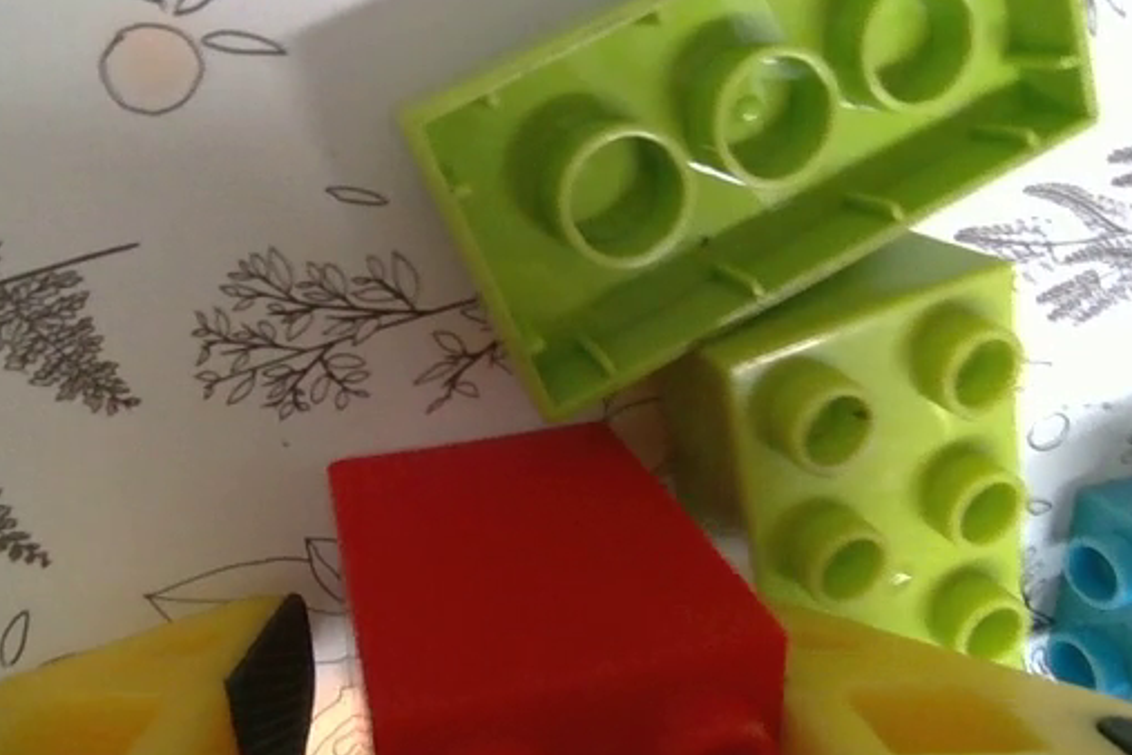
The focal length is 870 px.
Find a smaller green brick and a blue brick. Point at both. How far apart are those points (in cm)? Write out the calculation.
Smaller green brick: pixel (871, 450), depth ~ 8.4 cm
Blue brick: pixel (1128, 584), depth ~ 11.3 cm
Gap in the image plane ~ 5.2 cm
Depth gap = 11.3 - 8.4 = 2.9 cm
Distance = sqrt(gap in the image plane**2 + depth gap**2) = sqrt(5.2**2 + 2.9**2) = 6.0 cm
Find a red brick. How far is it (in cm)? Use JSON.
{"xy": [536, 639], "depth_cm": 6.5}
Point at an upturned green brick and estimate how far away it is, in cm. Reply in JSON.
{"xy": [749, 92], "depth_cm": 8.2}
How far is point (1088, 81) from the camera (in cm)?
8.5
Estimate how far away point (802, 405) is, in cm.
8.0
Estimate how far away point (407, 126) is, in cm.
7.1
